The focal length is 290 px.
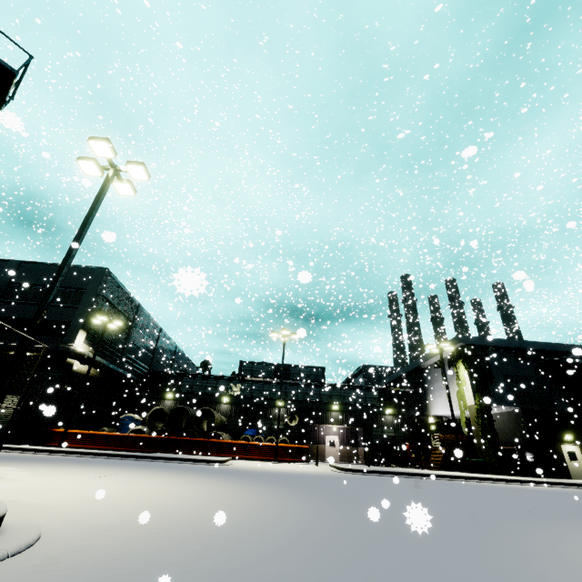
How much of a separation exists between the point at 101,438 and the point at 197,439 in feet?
23.3

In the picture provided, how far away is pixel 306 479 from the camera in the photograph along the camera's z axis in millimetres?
12164

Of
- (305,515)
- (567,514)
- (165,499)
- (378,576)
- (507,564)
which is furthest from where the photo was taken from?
(567,514)

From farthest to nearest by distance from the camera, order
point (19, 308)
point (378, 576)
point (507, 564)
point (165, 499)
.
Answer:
point (19, 308), point (165, 499), point (507, 564), point (378, 576)

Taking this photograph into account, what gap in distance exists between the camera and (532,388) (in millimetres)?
25484

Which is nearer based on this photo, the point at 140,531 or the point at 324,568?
the point at 324,568

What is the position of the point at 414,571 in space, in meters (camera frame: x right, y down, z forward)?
(1.31, 2.99, 3.10)

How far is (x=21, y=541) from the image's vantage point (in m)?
2.98

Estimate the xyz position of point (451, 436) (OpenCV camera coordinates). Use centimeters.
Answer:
(1334, 1213, 2419)

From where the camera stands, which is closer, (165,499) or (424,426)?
(165,499)

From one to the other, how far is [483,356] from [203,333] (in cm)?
2502

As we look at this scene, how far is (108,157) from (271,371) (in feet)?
99.9

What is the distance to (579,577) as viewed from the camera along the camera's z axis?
3.19 metres

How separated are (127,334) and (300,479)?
28250 millimetres

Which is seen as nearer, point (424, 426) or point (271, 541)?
point (271, 541)

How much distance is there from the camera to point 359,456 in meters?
31.5

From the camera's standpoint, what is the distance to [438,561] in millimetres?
3422

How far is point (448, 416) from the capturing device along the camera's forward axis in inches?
1236

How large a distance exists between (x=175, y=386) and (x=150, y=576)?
32.8 m

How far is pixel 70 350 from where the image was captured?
2286cm

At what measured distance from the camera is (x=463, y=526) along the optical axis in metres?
5.43

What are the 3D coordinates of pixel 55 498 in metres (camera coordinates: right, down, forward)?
(-4.43, 3.90, 5.46)

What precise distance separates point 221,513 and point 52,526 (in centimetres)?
231
